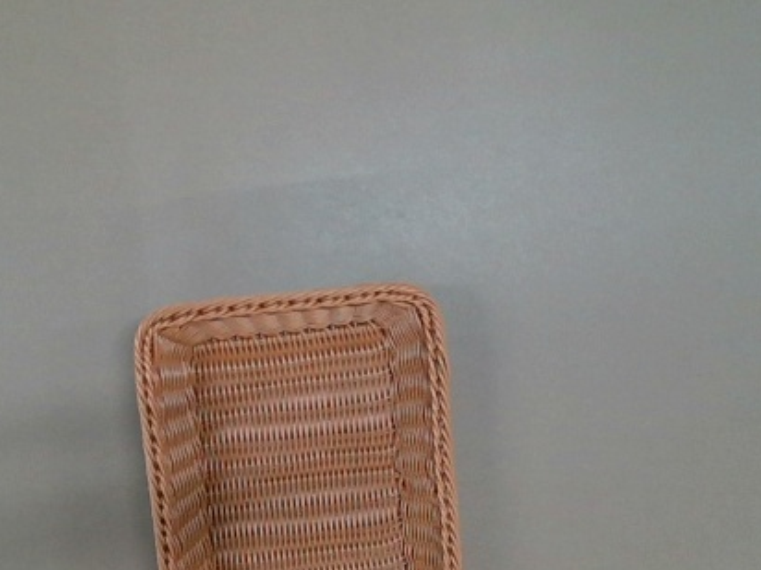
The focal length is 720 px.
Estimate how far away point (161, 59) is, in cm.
59.8
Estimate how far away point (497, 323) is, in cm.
62.0
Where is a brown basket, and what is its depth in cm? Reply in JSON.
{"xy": [294, 410], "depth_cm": 61.7}
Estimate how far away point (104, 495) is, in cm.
62.6
